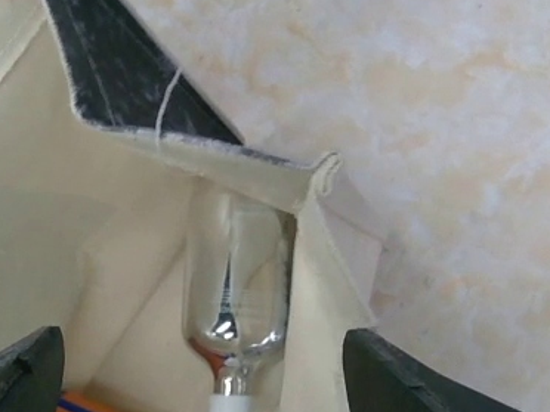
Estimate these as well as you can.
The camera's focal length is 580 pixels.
the spot at (379, 46) depth:
49.2 cm
the spot at (17, 24) to the spot at (535, 211) straight line:
37.2 cm
depth of the spot at (337, 22):
50.3 cm
camera range to the spot at (226, 340):
38.7 cm
